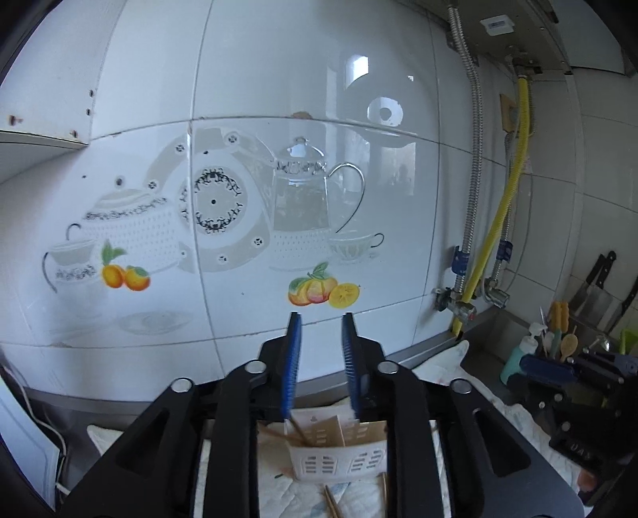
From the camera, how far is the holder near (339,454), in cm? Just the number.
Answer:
21.5
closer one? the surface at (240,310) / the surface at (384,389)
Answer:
surface at (384,389)
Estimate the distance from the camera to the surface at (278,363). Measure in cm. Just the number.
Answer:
8.2
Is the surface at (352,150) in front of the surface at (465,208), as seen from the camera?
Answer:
yes
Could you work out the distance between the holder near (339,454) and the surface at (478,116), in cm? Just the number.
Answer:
47.6
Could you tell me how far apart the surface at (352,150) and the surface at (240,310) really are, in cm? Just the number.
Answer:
22.9
